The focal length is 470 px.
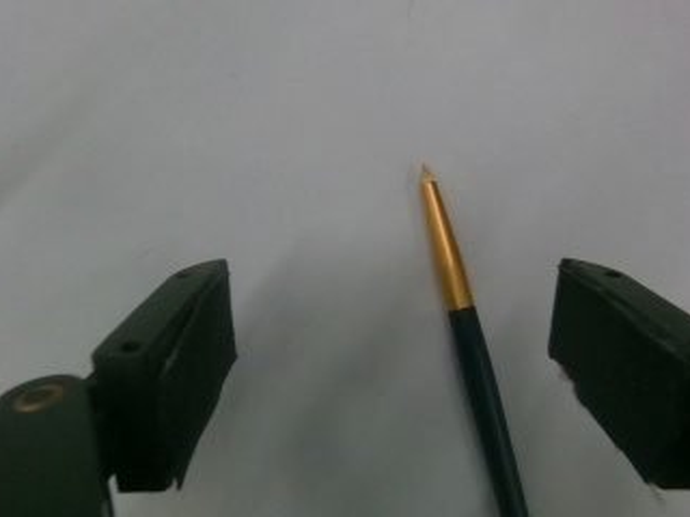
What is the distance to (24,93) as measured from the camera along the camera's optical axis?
128 millimetres

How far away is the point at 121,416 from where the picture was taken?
0.209 ft

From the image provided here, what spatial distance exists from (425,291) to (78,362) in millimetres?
93

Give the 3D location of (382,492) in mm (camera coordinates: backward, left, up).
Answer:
(-121, -10, -61)

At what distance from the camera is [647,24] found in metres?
0.143

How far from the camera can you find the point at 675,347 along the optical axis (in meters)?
0.065

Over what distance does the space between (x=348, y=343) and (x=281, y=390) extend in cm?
2.1

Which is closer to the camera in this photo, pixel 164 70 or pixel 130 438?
pixel 130 438

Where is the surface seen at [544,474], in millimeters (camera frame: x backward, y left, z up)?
(-125, -54, -58)

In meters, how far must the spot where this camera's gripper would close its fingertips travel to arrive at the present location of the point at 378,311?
0.015

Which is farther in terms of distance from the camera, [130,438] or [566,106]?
[566,106]

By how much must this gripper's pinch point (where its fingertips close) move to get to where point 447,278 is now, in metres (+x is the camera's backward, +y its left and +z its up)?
(-0.013, -0.017, 0.002)

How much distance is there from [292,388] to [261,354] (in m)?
0.012

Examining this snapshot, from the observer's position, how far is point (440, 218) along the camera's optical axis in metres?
0.128

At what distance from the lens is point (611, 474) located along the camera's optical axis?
126 millimetres

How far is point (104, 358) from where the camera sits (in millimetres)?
62

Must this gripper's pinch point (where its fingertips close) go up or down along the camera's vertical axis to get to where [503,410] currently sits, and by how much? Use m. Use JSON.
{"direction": "down", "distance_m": 0.034}

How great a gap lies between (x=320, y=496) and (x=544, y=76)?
135mm

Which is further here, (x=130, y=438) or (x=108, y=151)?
(x=108, y=151)

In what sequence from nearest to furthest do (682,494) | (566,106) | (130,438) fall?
(130,438) → (682,494) → (566,106)

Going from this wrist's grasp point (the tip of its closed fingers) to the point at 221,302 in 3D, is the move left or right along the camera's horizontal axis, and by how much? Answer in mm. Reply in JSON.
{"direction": "left", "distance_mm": 34}

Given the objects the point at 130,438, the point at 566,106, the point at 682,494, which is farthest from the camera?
the point at 566,106

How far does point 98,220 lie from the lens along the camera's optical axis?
125 millimetres

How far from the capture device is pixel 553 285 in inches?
5.16

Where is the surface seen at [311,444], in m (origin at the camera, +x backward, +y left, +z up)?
(-0.122, 0.009, -0.049)

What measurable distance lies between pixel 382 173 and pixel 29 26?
0.107m

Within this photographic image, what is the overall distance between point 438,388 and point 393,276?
0.032m
